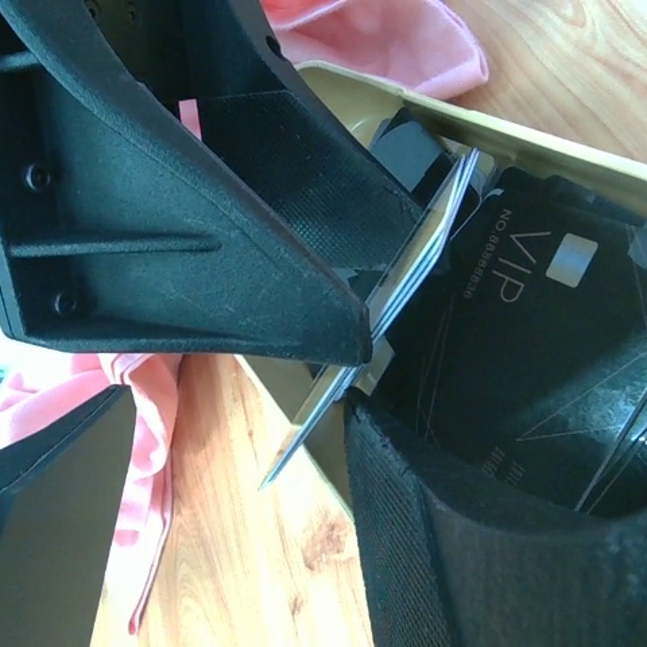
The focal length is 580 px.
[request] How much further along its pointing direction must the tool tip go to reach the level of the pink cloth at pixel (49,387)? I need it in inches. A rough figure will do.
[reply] 4 inches
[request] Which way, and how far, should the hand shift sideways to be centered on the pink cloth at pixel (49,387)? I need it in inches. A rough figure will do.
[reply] 5 inches left
